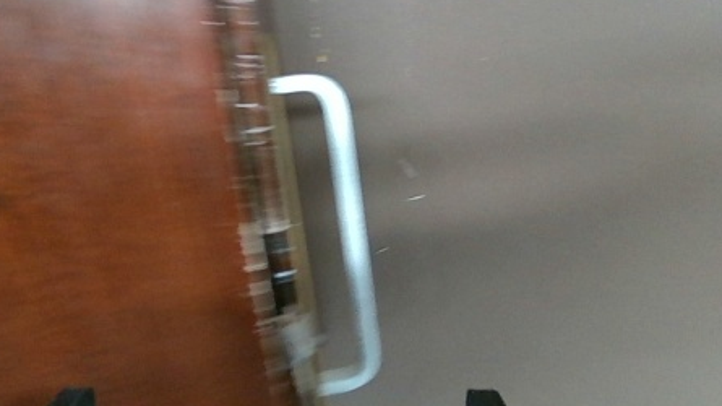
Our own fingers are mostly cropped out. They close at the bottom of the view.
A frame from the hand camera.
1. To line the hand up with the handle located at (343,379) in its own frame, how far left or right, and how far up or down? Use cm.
2.7 centimetres right, then 13.7 centimetres down
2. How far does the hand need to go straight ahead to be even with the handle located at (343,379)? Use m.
0.327 metres
